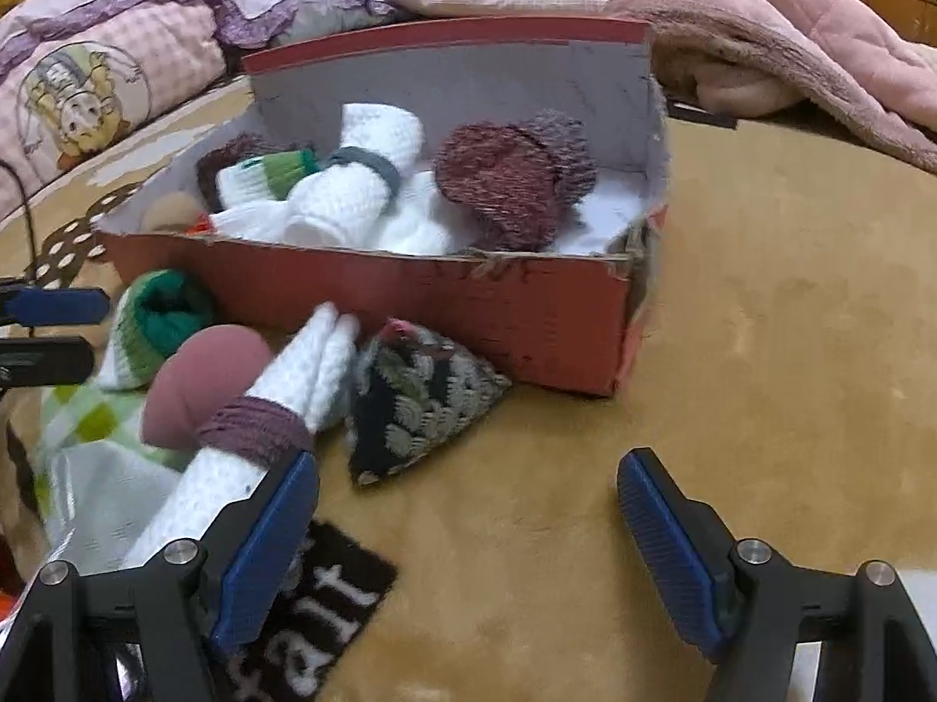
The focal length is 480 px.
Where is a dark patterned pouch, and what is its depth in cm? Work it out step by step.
Location: (414, 404)
Edges: (350, 449), (462, 346)
Size in the image = √((462 - 350)² + (449 - 346)²) = 152 px
Real size ≈ 4.3 cm
Distance from the camera = focal length × real size / size in the image = 480 × 4.3 / 152 = 13.6 cm
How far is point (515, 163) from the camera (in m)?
0.185
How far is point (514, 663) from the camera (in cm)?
9.2
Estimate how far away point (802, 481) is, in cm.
11.1
